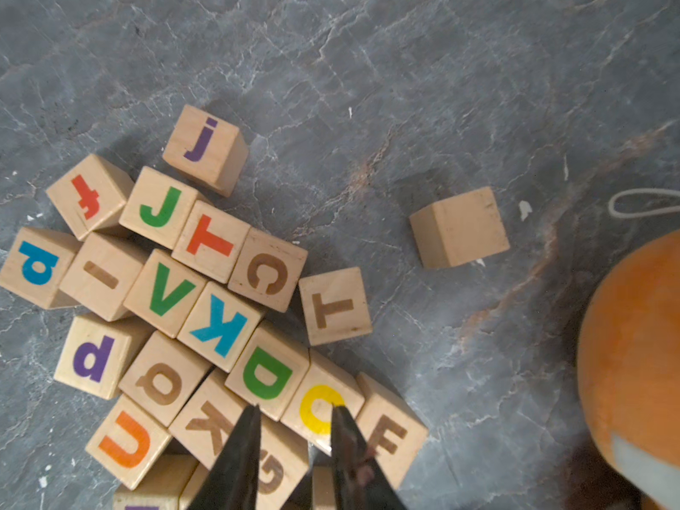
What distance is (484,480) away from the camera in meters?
0.170

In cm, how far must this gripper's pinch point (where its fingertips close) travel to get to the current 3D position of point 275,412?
4.1

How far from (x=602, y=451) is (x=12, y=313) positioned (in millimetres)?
302

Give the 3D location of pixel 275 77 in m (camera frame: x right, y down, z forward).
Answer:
(-0.040, -0.100, 0.168)

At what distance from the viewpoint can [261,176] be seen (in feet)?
0.533

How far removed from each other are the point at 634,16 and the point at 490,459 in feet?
0.849

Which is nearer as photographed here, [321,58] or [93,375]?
[93,375]

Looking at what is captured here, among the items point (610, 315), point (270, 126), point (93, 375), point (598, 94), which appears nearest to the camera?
point (93, 375)

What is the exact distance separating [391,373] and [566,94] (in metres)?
0.187

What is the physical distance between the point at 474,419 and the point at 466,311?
0.181 feet

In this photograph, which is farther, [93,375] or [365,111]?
[365,111]

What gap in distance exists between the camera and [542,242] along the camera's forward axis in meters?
0.184

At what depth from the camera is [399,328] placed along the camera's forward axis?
0.551 ft

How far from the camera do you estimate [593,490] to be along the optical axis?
0.178 m

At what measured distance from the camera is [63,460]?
5.44 inches

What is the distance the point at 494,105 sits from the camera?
0.610ft

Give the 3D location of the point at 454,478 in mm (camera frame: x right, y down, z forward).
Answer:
(61, 114, 168)

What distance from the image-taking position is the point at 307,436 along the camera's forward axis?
0.129 metres

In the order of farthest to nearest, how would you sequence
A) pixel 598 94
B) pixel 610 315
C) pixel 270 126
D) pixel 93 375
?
pixel 598 94 > pixel 270 126 > pixel 610 315 > pixel 93 375

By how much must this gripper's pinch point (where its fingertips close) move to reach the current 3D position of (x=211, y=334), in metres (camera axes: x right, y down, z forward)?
(-0.047, -0.016, 0.032)

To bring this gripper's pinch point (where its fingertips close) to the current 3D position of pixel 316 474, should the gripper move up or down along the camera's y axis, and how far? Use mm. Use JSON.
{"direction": "down", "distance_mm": 57}

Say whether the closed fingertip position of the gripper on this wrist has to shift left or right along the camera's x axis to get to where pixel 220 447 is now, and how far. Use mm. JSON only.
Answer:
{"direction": "left", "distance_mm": 41}

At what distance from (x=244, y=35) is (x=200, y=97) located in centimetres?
4.5

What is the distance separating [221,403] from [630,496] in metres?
0.225

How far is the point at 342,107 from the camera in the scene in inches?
6.79

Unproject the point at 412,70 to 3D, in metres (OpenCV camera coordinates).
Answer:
(0.042, -0.104, 0.180)

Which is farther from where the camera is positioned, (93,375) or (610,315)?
(610,315)
